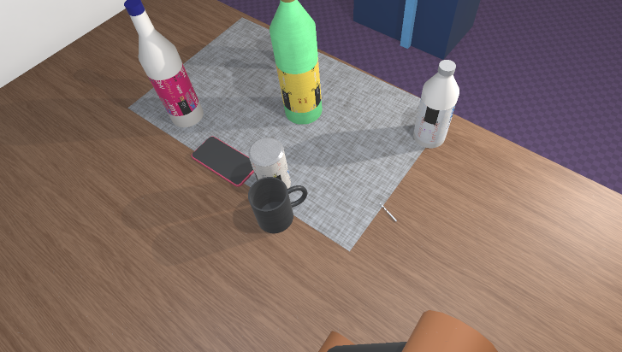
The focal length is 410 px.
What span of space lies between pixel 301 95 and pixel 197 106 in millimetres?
255

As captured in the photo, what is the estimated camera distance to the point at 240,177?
0.877 m

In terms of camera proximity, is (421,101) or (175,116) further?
(175,116)

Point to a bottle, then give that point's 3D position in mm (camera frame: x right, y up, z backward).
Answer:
(164, 69), at (-291, 212, -832)

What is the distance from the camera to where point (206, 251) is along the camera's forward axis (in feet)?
2.623

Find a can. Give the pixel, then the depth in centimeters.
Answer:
(269,160), 75.5 centimeters

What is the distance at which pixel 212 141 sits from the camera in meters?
0.936

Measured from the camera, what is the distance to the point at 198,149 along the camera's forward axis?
927mm

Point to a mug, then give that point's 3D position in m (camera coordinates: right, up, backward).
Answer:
(270, 198), at (-0.080, -0.045, -0.831)

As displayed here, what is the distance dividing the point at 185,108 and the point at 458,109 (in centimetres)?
158.9

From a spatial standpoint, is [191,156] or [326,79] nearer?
[191,156]

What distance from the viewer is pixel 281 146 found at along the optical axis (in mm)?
770

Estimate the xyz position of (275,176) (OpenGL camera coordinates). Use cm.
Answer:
(-6.8, -0.1, -78.7)

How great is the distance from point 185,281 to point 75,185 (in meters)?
0.354

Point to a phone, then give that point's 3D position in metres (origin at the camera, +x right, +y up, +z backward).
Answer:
(224, 161), at (-0.187, 0.033, -0.904)

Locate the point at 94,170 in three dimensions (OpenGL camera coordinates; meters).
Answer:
(-0.477, 0.013, -0.928)

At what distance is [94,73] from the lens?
1.104m

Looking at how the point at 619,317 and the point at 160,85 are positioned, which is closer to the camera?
the point at 619,317

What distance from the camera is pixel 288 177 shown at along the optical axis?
0.836 metres

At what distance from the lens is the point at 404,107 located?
96.0 cm

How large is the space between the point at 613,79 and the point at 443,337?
2.504 meters
